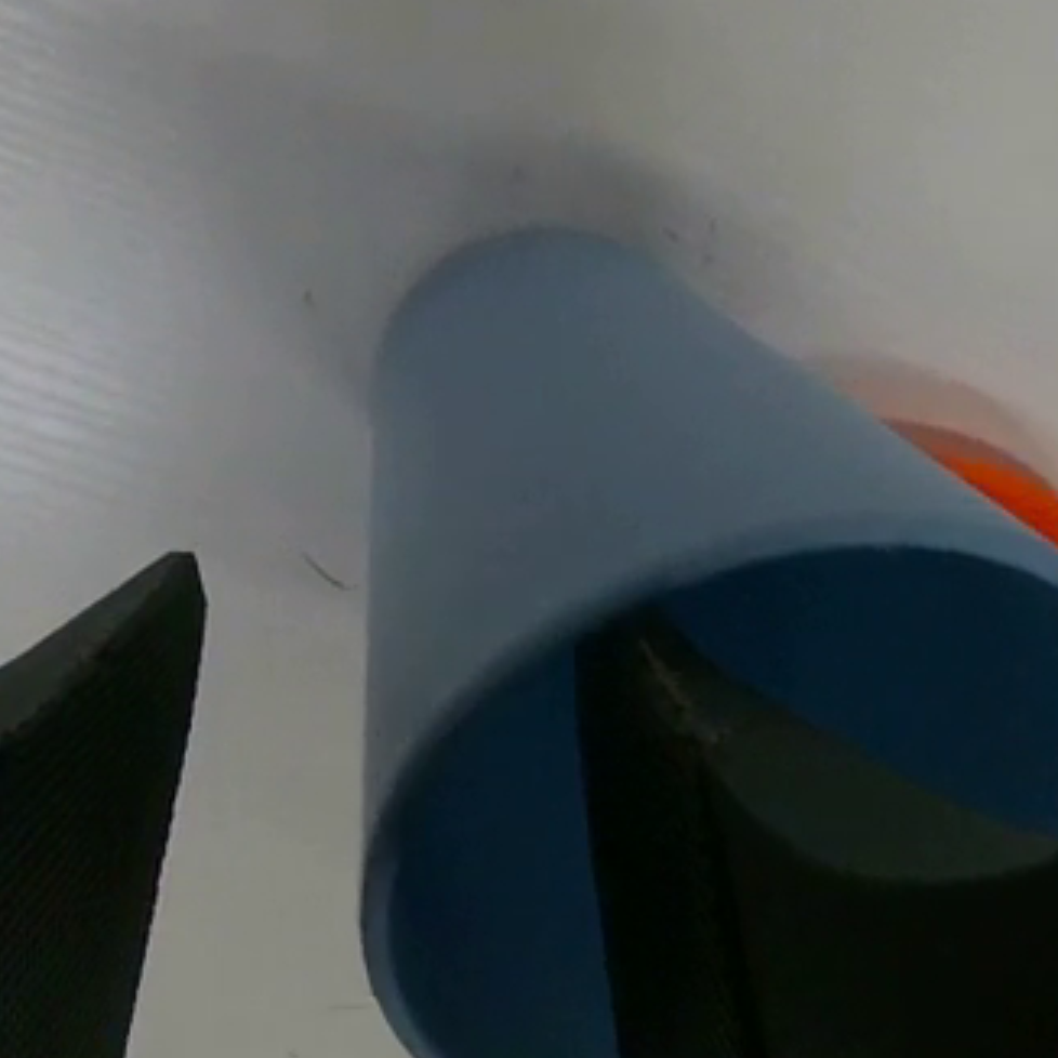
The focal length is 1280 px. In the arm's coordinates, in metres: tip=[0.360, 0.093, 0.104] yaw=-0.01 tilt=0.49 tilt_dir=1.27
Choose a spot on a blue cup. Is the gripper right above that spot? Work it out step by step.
Blue cup: pixel (595, 449)
Going straight down, the gripper lands at: (379, 579)
Offset right in the picture ~ 0.024 m
Offset up in the picture ~ 0.018 m
Picture right, in the arm's axes = (cos(yaw), sin(yaw)) = (cos(-0.01), sin(-0.01)) = (1.000, -0.010)
Picture up, in the arm's axes = (-sin(yaw), cos(yaw)) = (0.010, 1.000)
Move = offset right * picture right + offset up * picture up = 0.024 * (1.000, -0.010) + 0.018 * (0.010, 1.000) = (0.024, 0.018) m
New position = tip + move = (0.360, 0.093) + (0.024, 0.018) = (0.384, 0.111) m
Distance to move = sqrt(0.024**2 + 0.018**2) = 0.030 m
Lined up (within 0.02 m)? 0.030 >= 0.02, so no
